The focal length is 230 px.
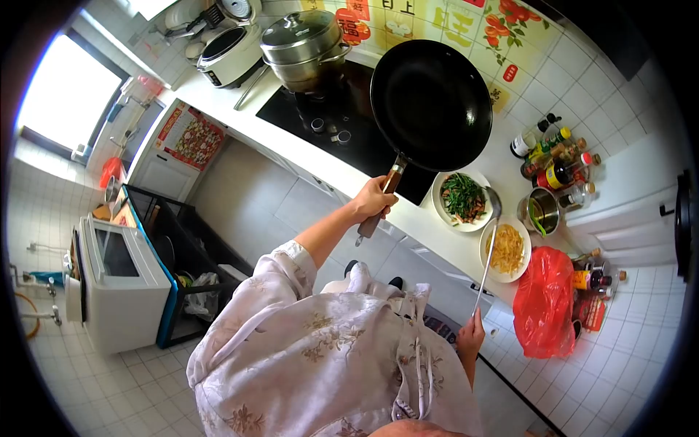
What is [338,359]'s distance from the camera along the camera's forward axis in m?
0.21

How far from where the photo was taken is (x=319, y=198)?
143.5cm

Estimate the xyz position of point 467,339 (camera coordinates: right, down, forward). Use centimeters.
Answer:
(27.0, 26.0, 41.8)

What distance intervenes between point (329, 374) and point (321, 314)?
0.342 feet

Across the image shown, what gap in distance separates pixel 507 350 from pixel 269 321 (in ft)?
3.84

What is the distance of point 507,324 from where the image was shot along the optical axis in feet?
3.11

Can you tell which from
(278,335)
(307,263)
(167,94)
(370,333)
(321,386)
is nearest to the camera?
(321,386)

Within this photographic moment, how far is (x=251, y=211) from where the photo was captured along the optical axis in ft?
5.14

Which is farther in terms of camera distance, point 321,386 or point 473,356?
point 473,356

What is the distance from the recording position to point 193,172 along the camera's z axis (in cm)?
151.7

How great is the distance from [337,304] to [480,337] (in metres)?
0.37

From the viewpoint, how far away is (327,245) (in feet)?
1.38

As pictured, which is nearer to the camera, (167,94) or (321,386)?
(321,386)

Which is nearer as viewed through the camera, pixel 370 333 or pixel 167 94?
pixel 370 333

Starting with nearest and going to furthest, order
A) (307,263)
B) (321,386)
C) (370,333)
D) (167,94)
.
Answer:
(321,386)
(370,333)
(307,263)
(167,94)

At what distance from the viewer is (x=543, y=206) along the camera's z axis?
0.57 metres

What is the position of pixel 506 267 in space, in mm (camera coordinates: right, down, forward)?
(488, 128, 568)

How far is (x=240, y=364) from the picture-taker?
0.543 feet

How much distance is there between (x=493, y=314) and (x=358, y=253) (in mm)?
1002

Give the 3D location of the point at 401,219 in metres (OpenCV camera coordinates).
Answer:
(0.150, -0.019, 0.645)

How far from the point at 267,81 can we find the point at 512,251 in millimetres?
1171

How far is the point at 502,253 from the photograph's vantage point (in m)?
0.57

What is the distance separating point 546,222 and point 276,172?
5.243 ft
